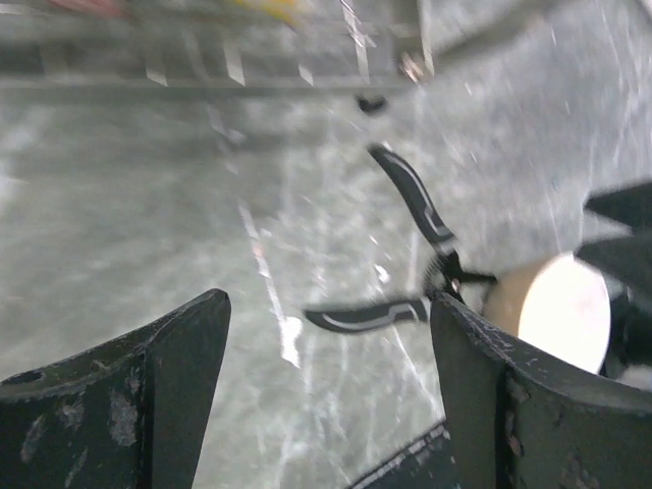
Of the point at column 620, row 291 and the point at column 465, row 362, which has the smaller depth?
point at column 465, row 362
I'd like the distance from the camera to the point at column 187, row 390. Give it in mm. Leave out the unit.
112
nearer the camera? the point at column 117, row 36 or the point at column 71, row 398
point at column 71, row 398
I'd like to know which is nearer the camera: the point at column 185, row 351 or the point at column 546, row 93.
point at column 185, row 351
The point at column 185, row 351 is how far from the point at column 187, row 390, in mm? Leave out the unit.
10
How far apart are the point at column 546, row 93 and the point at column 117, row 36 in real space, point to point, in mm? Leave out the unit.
361
